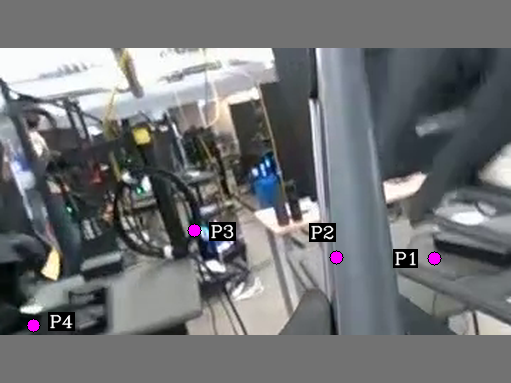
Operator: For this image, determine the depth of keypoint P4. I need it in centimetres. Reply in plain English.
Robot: From the lens, keypoint P4 is about 40.8 cm away.
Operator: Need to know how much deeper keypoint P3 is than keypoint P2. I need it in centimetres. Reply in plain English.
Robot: Depth-wise, keypoint P3 exceeds keypoint P2 by 129.8 cm.
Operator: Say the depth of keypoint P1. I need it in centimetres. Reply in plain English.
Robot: Keypoint P1 lies at roughly 86.9 cm from the camera.
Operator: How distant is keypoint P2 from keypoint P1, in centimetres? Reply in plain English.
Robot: The 3D distance between keypoint P1 and keypoint P2 comes to 86.0 cm.
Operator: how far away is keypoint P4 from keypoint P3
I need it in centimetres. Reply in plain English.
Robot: As the crow flies, keypoint P3 to keypoint P4 is 97.9 cm.
